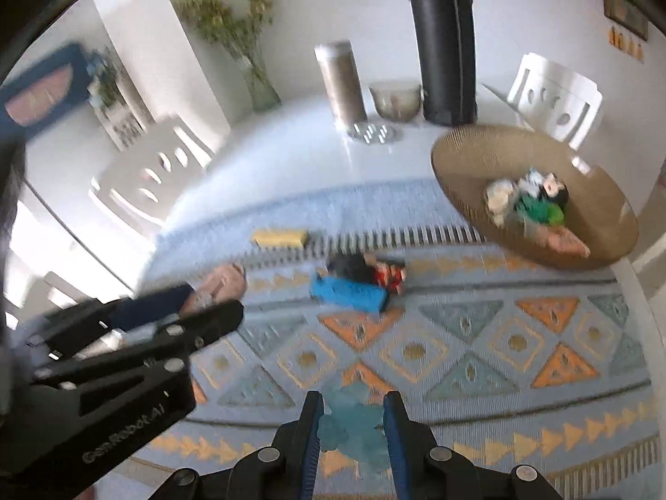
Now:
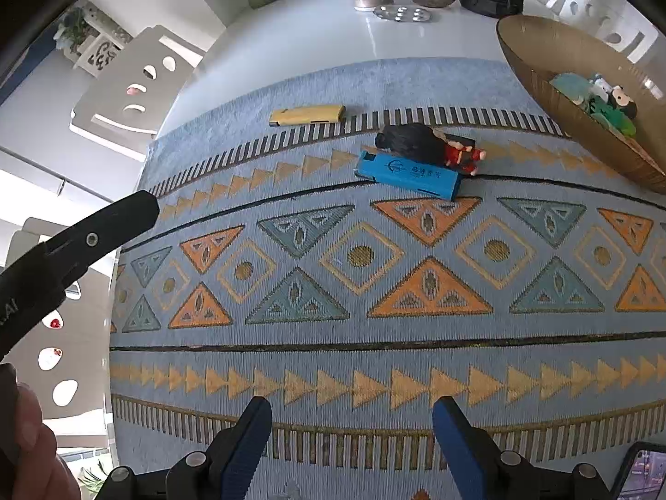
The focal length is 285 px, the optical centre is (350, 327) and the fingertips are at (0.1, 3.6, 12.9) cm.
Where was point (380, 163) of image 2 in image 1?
[327, 285]
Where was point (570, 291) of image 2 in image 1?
[482, 379]
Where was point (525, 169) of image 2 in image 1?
[448, 278]
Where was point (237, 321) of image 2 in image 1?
[212, 402]
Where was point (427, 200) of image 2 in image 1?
[360, 314]
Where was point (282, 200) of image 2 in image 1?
[254, 309]
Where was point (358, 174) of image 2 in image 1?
[311, 292]
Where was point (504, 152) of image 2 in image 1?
[432, 266]
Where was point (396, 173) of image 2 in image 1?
[338, 293]
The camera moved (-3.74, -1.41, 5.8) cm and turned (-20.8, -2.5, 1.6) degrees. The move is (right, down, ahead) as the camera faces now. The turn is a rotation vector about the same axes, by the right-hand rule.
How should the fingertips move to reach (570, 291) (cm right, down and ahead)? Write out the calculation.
In image 1: (482, 379)
Lens distortion: too large to triangulate
Depth by eye ≈ 16.1 cm
Right of the camera ≈ 16.0 cm
Down from the camera ≈ -2.6 cm
From the fingertips = (right, down, depth) - fingertips = (16.0, -2.6, 16.1) - (0.1, 3.6, 12.9) = (15.9, -6.2, 3.2) cm
Is that point where the fingertips would close? no
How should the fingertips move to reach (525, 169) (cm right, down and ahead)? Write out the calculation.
In image 1: (448, 278)
Lens distortion: too large to triangulate
Depth by eye ≈ 17.5 cm
Right of the camera ≈ 14.4 cm
Down from the camera ≈ -13.0 cm
From the fingertips = (right, down, depth) - fingertips = (14.4, -13.0, 17.5) - (0.1, 3.6, 12.9) = (14.3, -16.6, 4.6) cm
Is that point where the fingertips would close? no
